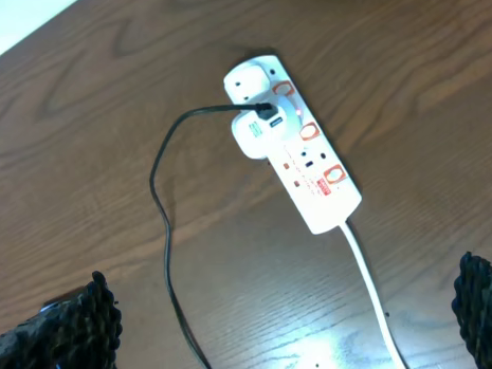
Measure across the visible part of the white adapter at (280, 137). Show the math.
Actual size ≈ 20.5 cm
Edge pixels: (237, 66), (335, 226)
Size in pixels = √((335 - 237)² + (226 - 66)²) = 188 px
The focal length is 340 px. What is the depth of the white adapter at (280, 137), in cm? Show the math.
Depth = focal length · actual size / size in pixels = 340 · 20.5 / 188 = 37.1 cm
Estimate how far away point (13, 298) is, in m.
0.463
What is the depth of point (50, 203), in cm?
45.5
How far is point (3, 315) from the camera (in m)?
0.466
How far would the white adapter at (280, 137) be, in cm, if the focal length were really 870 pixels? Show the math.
Depth = focal length · actual size / size in pixels = 870 · 20.5 / 188 = 94.9 cm
